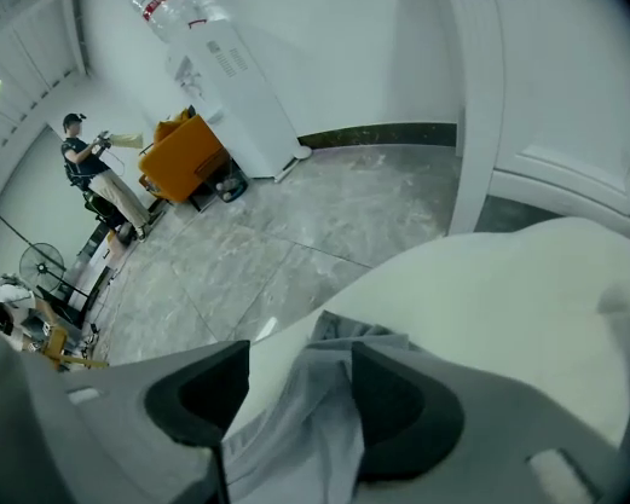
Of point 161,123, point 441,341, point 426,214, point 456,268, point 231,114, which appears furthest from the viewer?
point 161,123

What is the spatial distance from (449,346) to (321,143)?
104.5 centimetres

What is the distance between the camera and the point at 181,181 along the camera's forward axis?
98.4 cm

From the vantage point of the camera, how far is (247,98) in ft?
2.220

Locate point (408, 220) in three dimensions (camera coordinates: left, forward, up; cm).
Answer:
(-26.5, 49.5, 8.9)

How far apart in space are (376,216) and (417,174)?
241 mm

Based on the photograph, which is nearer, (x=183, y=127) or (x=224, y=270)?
(x=224, y=270)

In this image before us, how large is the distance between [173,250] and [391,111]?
1.429 meters

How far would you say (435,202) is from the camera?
0.489m

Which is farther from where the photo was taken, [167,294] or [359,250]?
[167,294]

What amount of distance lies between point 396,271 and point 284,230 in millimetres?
533

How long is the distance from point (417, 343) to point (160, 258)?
1511 millimetres

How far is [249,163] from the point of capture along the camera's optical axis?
3.137ft

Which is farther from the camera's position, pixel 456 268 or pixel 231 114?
pixel 231 114

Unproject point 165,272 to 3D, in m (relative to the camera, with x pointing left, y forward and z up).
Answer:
(0.907, 0.900, -0.125)

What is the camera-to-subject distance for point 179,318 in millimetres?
620

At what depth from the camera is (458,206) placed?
302 mm

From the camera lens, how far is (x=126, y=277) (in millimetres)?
1227

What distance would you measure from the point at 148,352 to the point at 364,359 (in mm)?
1013

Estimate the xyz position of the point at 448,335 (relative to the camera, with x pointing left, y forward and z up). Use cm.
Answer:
(-12.3, 14.2, -7.5)

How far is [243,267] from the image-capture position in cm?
64.2

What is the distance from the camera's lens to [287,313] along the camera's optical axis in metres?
0.468

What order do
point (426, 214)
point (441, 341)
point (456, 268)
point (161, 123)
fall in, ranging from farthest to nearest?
point (161, 123) → point (426, 214) → point (456, 268) → point (441, 341)
